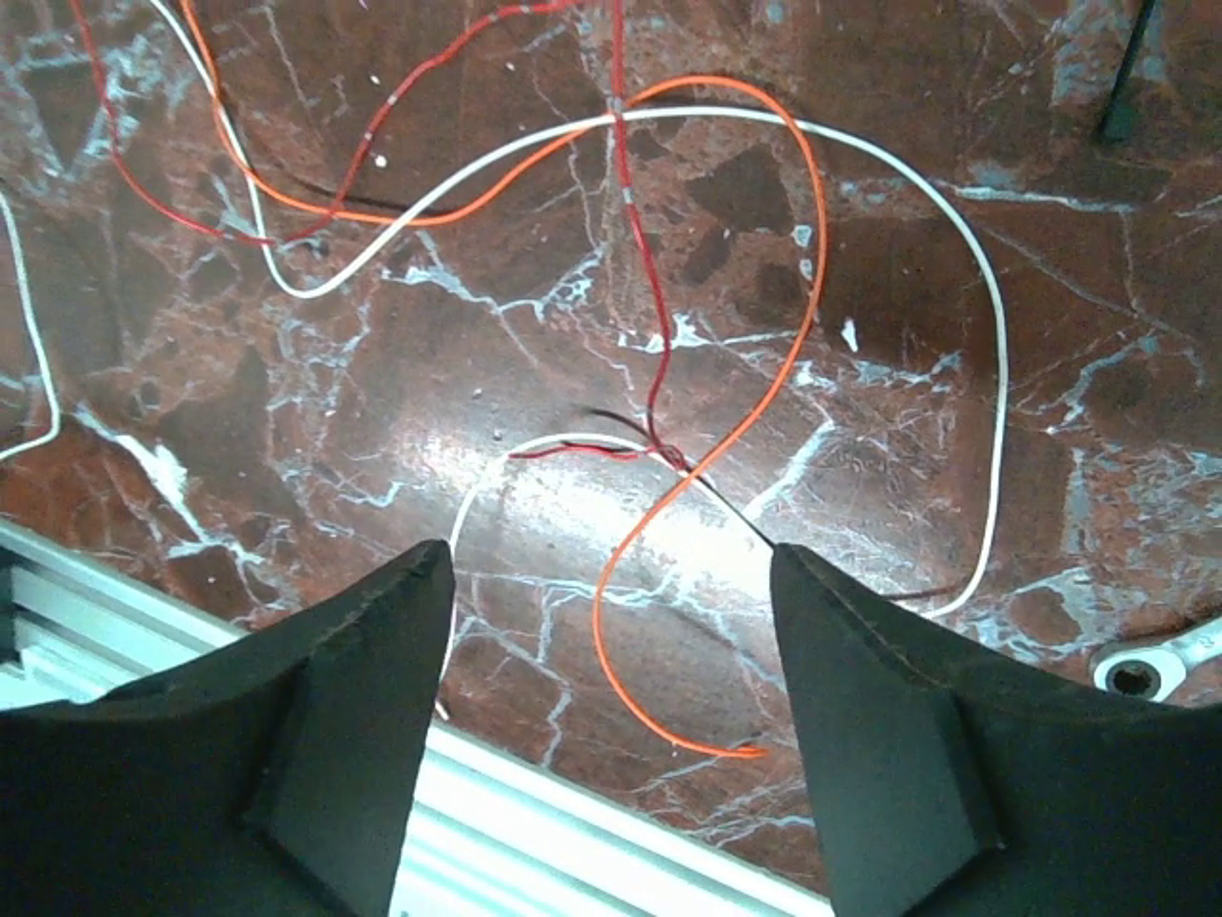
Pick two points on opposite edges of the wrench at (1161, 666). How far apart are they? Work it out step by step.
Physical size: about 1.6 cm
Edges: (1155, 641), (1169, 695)
Size in pixels = sqrt((1169 - 1155)^2 + (695 - 641)^2) = 56 px
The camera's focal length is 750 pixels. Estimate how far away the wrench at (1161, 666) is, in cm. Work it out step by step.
Distance from the camera = focal length * physical size / size in pixels = 750 * 1.6 / 56 = 21.4 cm
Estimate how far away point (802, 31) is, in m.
0.198
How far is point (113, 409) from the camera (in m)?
0.318
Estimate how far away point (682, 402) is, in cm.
23.6
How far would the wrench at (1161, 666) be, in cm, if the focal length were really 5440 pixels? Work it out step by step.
Distance from the camera = focal length * physical size / size in pixels = 5440 * 1.6 / 56 = 155.4 cm
